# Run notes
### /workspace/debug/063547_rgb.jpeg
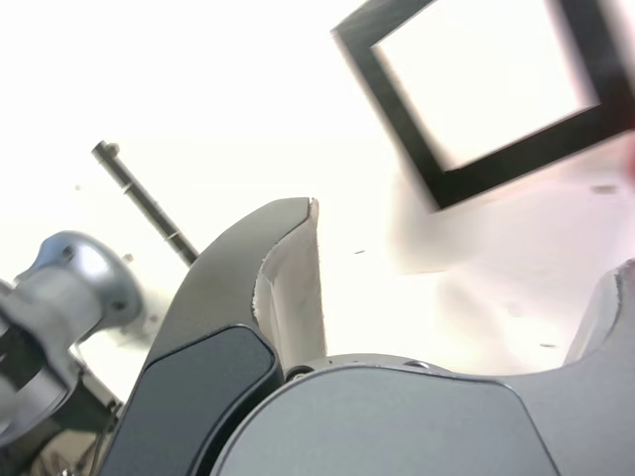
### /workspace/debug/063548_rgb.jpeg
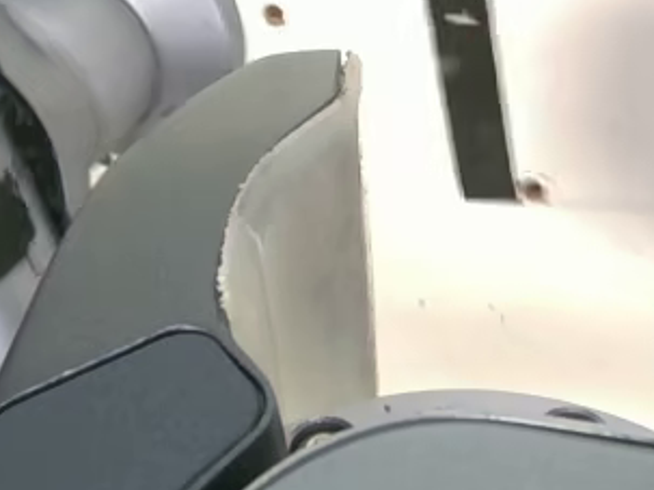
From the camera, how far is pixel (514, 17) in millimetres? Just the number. 244
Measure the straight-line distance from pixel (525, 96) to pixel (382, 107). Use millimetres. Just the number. 49
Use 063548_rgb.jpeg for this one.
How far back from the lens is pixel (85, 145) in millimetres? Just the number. 249
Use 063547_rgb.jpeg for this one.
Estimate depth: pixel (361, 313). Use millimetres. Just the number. 268
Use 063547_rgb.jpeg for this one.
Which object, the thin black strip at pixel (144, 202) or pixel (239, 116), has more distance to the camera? thin black strip at pixel (144, 202)
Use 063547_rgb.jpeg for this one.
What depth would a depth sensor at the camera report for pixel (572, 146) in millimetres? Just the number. 171
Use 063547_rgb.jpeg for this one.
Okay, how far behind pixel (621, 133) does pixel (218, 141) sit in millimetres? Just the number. 72
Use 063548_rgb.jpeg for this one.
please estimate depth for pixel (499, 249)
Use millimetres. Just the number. 304
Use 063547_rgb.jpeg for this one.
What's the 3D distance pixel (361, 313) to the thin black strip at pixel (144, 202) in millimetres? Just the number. 177
